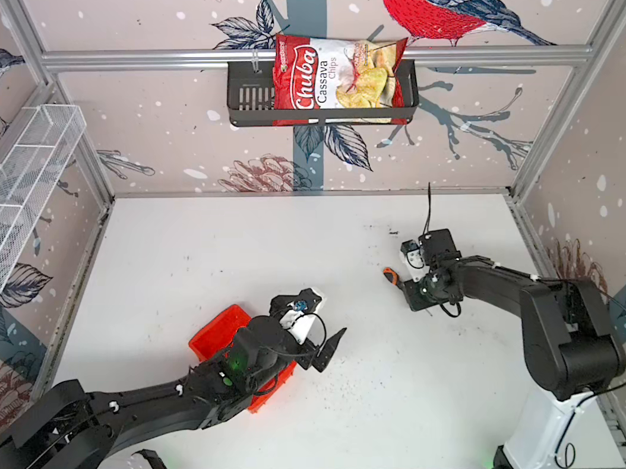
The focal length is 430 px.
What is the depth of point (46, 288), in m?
0.991
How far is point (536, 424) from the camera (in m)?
0.589
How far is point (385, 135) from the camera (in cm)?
114.7
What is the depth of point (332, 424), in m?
0.842
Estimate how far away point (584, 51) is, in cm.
93.8
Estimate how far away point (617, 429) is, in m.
0.851
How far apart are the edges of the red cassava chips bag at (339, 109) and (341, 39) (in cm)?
13.5
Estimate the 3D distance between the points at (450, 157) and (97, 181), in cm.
98.7
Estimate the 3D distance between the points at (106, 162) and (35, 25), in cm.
38.0
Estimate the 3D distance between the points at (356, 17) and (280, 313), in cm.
63.5
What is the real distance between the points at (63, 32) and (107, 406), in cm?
80.4
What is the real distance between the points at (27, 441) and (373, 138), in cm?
98.2
